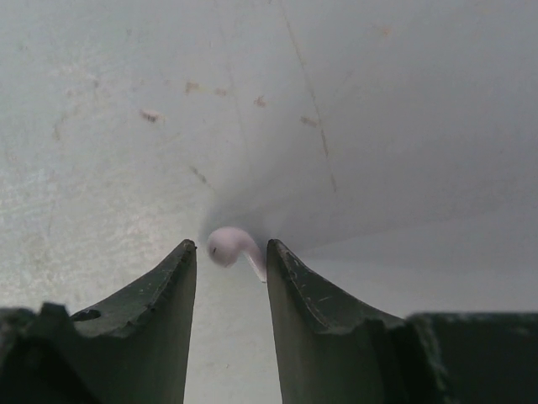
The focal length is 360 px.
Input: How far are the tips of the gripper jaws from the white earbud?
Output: 0.002 metres
